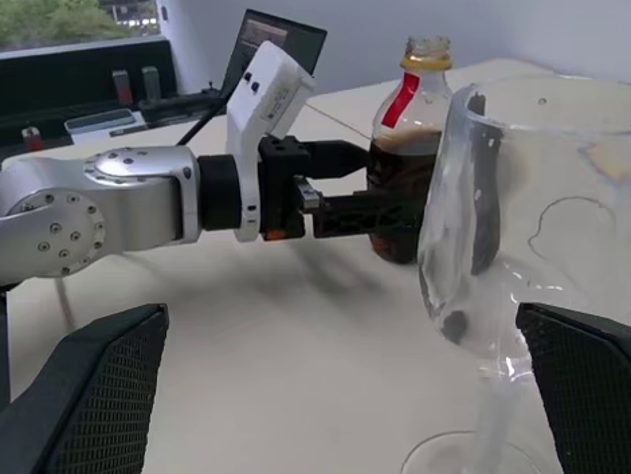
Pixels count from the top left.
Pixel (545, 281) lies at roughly 142 millimetres from the camera.
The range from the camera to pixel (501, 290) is 147 millimetres.
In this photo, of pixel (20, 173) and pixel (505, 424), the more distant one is pixel (20, 173).
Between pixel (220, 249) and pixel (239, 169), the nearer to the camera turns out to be pixel (239, 169).
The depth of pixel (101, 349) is 72 millimetres.
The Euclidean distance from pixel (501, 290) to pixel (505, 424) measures 85 millimetres.
